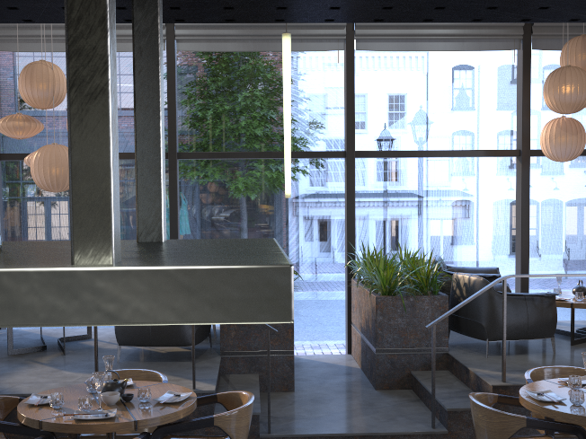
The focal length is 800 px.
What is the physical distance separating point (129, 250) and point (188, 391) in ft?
15.1

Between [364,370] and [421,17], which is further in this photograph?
[364,370]

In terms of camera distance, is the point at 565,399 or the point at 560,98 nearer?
the point at 565,399

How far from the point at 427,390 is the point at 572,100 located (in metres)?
3.24

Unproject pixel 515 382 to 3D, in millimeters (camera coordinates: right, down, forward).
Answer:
(1755, 1292, 6269)

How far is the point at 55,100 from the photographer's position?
790 centimetres

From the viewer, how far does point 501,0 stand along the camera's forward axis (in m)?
1.30

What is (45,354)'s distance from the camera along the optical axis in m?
7.61

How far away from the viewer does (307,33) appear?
9248 millimetres

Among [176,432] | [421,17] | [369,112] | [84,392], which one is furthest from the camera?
[369,112]

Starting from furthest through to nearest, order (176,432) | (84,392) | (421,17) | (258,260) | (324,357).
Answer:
(324,357), (84,392), (176,432), (421,17), (258,260)

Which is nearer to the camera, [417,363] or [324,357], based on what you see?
[417,363]

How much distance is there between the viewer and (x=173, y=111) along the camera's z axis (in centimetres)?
921

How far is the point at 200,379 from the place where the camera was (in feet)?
21.2

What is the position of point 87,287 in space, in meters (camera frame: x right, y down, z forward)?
(-0.14, 0.05, 0.53)

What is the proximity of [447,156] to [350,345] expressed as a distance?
98.2 inches

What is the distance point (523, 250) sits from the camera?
9.47 m

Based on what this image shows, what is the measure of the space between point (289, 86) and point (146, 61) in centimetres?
419

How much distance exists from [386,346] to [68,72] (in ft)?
23.6

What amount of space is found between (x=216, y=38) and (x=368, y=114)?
1772 centimetres

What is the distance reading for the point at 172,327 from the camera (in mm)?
7072

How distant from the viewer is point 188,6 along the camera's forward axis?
1.32 m

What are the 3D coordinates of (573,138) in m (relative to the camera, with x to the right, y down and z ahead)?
(2.91, -0.83, 8.34)
